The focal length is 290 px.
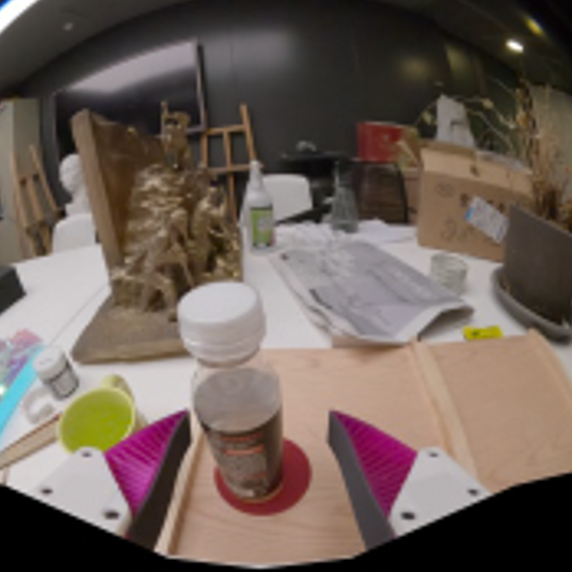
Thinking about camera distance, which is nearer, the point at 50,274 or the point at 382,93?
the point at 50,274

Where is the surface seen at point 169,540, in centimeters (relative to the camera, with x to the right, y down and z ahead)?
(-8.8, 20.2, 14.2)

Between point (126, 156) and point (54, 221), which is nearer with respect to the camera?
point (126, 156)

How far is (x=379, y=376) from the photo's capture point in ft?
1.089

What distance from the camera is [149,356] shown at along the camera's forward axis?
0.380 m

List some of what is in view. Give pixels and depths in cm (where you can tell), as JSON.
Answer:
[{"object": "box", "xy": [468, 198], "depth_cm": 62.3}, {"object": "round red coaster", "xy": [297, 484], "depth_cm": 21.1}, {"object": "lime-green cup", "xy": [96, 419], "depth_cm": 20.1}, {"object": "small bottle", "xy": [235, 402], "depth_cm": 13.3}, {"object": "green can", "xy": [261, 225], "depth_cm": 67.6}, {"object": "bronze sculpture", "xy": [149, 231]}]

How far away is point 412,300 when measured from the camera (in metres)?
0.461

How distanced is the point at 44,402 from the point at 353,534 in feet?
1.393

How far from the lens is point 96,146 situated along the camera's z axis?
13.68 inches

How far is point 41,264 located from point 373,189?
1967 mm

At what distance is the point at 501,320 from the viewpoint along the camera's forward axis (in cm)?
41.9

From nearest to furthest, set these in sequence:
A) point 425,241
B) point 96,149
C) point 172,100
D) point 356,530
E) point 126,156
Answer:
point 356,530 → point 96,149 → point 126,156 → point 425,241 → point 172,100

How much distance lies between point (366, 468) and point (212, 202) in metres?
0.513

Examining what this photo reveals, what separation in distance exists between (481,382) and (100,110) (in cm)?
284.7

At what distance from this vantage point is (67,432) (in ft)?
0.540

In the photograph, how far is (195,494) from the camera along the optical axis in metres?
0.200

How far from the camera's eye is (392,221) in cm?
192.0

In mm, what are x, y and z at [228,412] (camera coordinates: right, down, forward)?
(-29, 64, 134)
